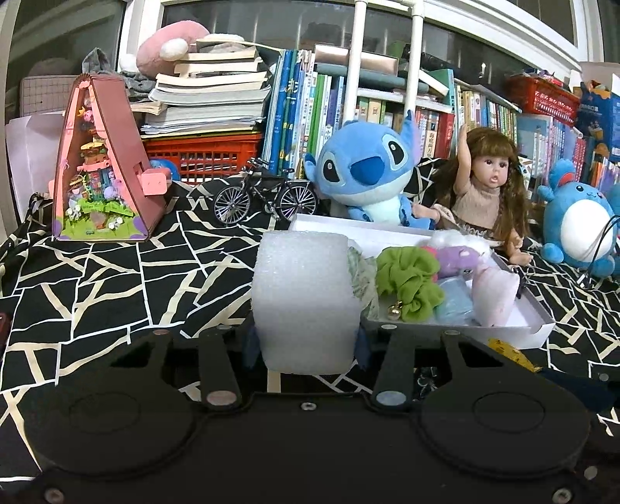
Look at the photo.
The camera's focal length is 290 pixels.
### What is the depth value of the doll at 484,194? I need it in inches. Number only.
17.3

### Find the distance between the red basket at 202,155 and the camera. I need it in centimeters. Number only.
45.7

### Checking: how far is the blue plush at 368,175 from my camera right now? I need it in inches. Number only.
14.8

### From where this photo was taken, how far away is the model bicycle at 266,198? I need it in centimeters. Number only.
46.8

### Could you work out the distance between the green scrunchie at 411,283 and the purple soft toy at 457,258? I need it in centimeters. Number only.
8.8

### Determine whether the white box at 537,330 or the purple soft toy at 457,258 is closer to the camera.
white box

